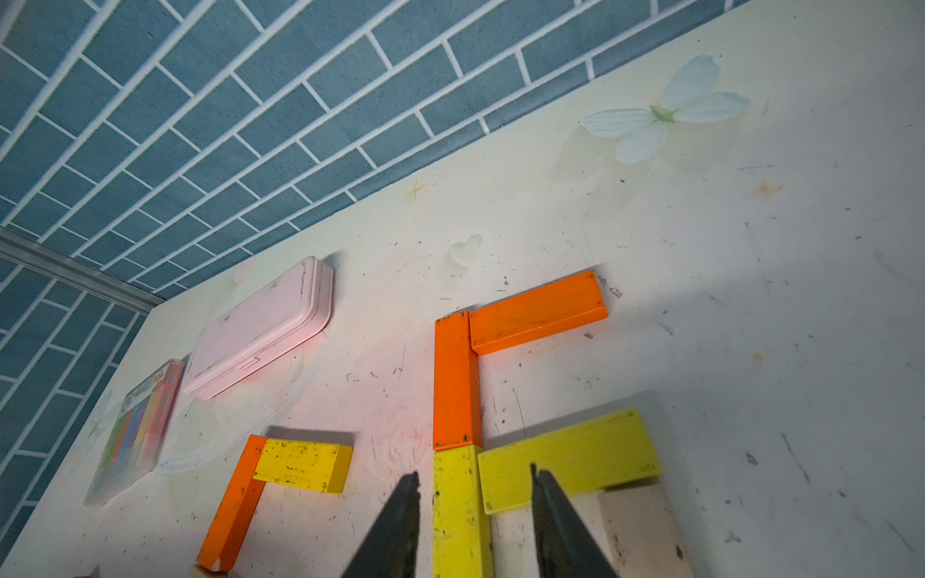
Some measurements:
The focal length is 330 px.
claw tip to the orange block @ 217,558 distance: 27.5 cm
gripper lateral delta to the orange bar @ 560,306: 5.8 cm to the right
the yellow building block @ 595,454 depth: 16.0 cm
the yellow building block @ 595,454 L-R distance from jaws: 6.2 cm to the right
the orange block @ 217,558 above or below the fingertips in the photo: below
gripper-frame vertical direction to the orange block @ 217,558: down
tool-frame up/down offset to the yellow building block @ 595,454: 4.7 cm down
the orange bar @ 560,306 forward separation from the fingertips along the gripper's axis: 12.2 cm
